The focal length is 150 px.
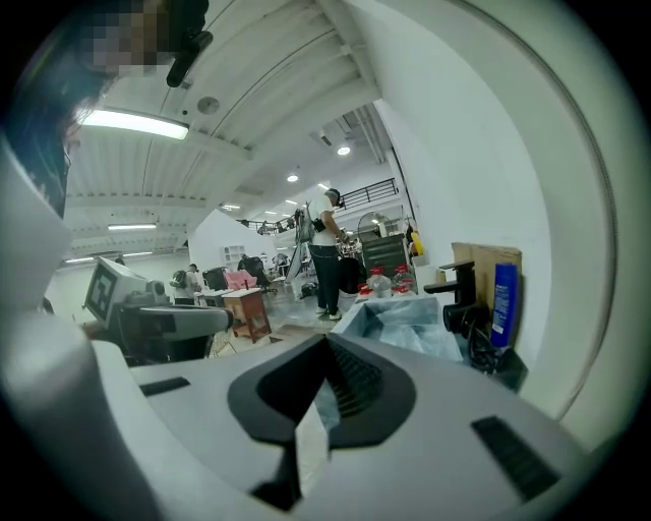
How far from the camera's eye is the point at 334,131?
400.8 centimetres

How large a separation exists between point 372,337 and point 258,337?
2.074 m

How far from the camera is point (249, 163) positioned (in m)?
1.969

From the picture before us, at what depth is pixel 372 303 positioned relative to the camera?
70.2 centimetres

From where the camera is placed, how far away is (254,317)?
2081 mm

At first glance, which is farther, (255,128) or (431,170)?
(255,128)

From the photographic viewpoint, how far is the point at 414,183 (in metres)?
1.533

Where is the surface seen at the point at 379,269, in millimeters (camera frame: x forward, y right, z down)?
(1521, 563, 131)

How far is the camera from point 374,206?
5.582 m

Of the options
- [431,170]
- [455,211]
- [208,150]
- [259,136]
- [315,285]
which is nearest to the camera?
[455,211]

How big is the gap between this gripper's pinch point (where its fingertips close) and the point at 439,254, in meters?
1.334

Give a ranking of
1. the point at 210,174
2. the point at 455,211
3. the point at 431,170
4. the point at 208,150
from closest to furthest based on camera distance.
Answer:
1. the point at 455,211
2. the point at 431,170
3. the point at 208,150
4. the point at 210,174

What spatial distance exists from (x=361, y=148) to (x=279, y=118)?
457.7 centimetres

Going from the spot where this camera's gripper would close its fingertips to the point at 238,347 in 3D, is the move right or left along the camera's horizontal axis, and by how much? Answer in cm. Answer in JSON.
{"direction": "left", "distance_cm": 126.0}

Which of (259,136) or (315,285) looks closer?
(259,136)

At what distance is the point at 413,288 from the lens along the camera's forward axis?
1.123 metres

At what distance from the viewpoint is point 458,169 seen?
409mm

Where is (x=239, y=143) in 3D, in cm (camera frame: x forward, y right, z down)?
(168.2, -118.9, -156.2)

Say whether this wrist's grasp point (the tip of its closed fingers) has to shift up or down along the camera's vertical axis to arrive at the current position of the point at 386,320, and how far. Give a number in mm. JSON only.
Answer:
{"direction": "down", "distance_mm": 251}

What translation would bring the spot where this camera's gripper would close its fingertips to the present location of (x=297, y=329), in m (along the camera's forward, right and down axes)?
(1.780, -0.357, 0.906)

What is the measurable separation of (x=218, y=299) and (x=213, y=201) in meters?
1.910

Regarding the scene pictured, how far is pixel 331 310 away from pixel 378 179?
5513 mm

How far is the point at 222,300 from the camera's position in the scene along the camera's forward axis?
221.5 cm

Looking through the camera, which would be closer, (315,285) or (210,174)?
(210,174)

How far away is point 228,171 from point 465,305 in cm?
306.8

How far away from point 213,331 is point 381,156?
6.664m

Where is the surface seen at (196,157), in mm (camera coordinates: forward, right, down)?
(1517, -1770, -1369)
